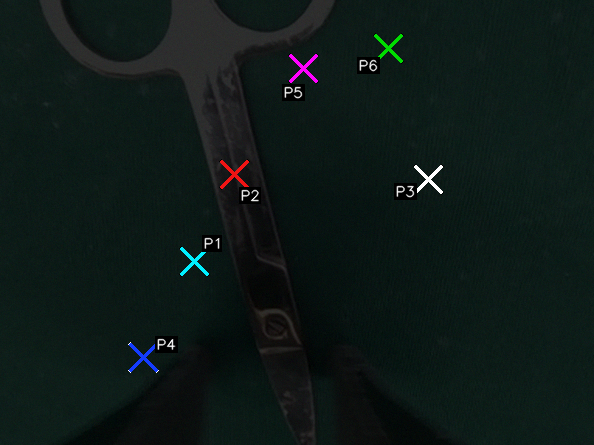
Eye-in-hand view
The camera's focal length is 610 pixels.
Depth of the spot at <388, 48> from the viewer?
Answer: 4.5 inches
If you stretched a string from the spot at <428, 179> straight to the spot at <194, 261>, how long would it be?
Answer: 2.1 inches
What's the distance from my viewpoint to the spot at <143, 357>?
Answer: 5.8 inches
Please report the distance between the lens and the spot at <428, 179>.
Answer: 4.9 inches
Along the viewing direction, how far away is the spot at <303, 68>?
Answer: 4.6 inches
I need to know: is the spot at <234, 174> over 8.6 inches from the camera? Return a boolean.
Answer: False
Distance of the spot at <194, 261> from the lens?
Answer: 5.3 inches
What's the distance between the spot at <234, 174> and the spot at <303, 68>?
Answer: 1.0 inches
